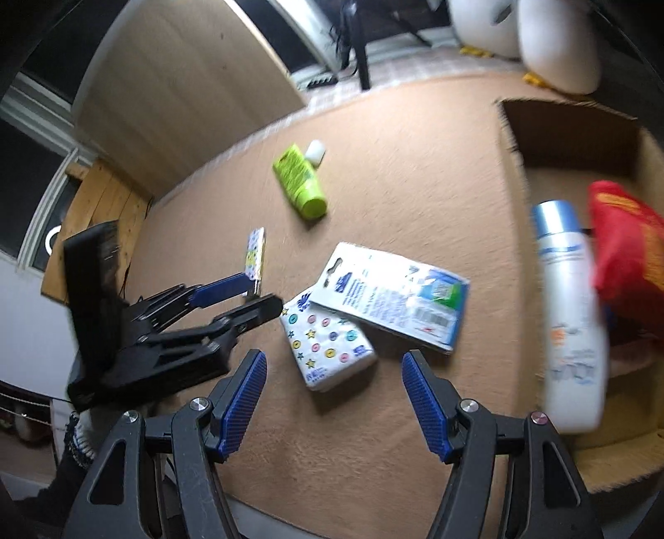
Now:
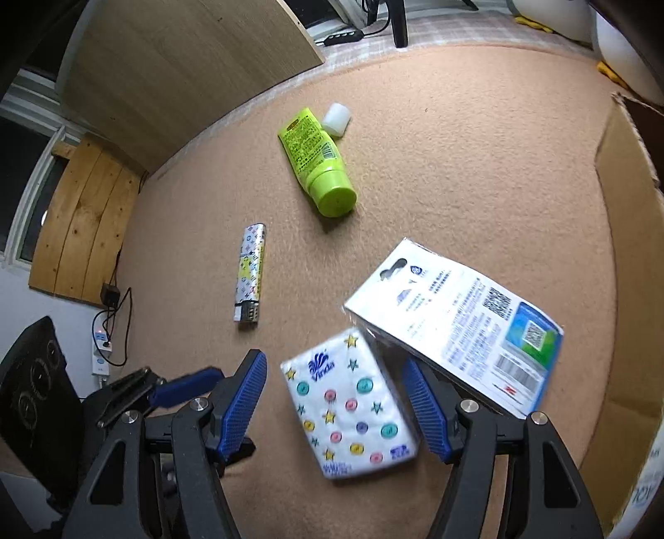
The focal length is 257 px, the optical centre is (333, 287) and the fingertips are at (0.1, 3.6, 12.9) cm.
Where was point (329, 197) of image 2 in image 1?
[308, 205]
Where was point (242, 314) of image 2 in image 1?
[249, 290]
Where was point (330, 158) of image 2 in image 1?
[309, 179]
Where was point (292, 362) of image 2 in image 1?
[286, 304]
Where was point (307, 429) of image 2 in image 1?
[295, 347]
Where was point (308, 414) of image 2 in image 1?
[296, 336]
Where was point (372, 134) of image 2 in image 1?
[340, 160]
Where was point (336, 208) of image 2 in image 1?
[313, 212]
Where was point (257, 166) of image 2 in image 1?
[257, 189]
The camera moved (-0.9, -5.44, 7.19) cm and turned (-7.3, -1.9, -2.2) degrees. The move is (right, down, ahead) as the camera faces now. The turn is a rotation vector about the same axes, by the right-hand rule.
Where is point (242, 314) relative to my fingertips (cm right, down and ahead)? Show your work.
Same point in image 1: (249, 290)
Lens distortion: small
Corrected for the turn = (249, 290) rotated by (7.3, 1.9, 2.2) degrees = (258, 254)
Disparity in y = 254 - 314 = -60 px
Pixels from centre = 254 - 287 = -33 px
Depth = (focal length * move down - pixels from centre * move ahead) / disparity = (257 * (-5.44) - (-33) * 7.19) / (-60) = (-1398.08 - (-237.27)) / (-60) = -1160.81 / (-60) = 19.3 cm
Right of the camera: about -7.1 cm
Down from the camera: about 2.1 cm
Offset = (right, down, depth) - fingertips = (-7.1, 2.1, 19.3) - (0.1, 3.6, 12.9) = (-7.2, -1.5, 6.4) cm
Between the fingers? no
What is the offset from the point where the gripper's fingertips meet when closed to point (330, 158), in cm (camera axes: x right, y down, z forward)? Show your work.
Same point in image 1: (309, 179)
Lens distortion: small
Corrected for the turn = (309, 179) rotated by (7.3, 1.9, 2.2) degrees = (321, 138)
Disparity in y = 138 - 158 = -20 px
Pixels from centre = 138 - 287 = -149 px
Depth = (focal length * move down - pixels from centre * move ahead) / disparity = (257 * (-5.44) - (-149) * 7.19) / (-20) = (-1398.08 - (-1071.31)) / (-20) = -326.77 / (-20) = 16.3 cm
Right of the camera: about -0.2 cm
Down from the camera: about -9.0 cm
Offset = (right, down, depth) - fingertips = (-0.2, -9.0, 16.3) - (0.1, 3.6, 12.9) = (-0.3, -12.6, 3.4) cm
Between the fingers? no
